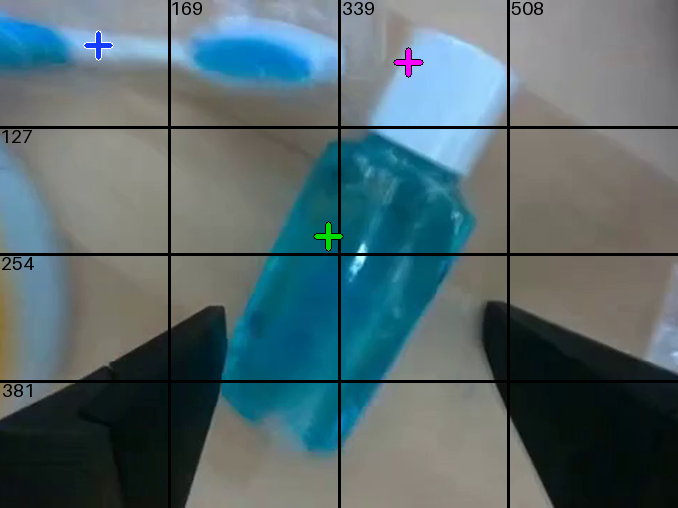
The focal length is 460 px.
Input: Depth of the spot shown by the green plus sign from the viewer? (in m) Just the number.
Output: 0.098
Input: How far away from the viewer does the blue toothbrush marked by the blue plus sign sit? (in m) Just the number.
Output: 0.110
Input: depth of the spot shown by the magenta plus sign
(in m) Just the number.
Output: 0.097
